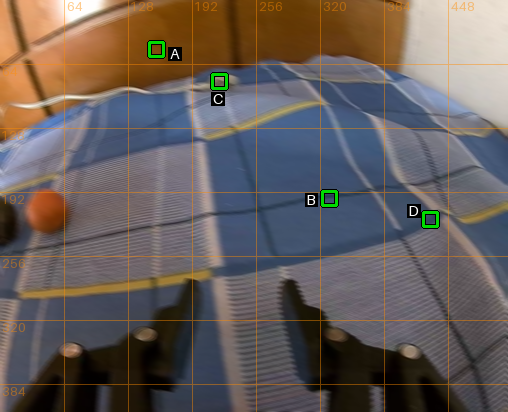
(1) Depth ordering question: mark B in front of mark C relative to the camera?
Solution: Yes
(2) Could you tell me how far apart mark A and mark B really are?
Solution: Straight-line distance, mark A to mark B: 15.1 inches.
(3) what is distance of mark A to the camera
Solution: Mark A sits 14.1 inches from the camera.
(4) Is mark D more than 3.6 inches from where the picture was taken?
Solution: Yes
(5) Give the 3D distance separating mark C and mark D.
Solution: The actual distance between mark C and mark D is close to 11.6 inches.
